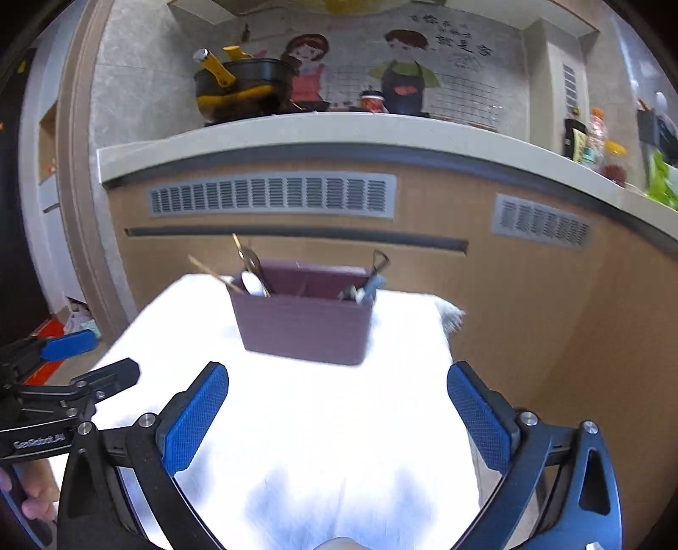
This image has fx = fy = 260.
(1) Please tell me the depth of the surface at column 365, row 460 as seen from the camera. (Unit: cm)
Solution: 22.2 cm.
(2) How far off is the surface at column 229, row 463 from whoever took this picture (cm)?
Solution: 20.8 cm.
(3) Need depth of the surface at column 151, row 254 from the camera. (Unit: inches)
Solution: 23.0 in.
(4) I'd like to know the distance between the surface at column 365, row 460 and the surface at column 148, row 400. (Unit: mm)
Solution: 285 mm.
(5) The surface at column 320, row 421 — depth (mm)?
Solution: 266 mm.
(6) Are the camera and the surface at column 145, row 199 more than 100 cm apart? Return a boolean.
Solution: False
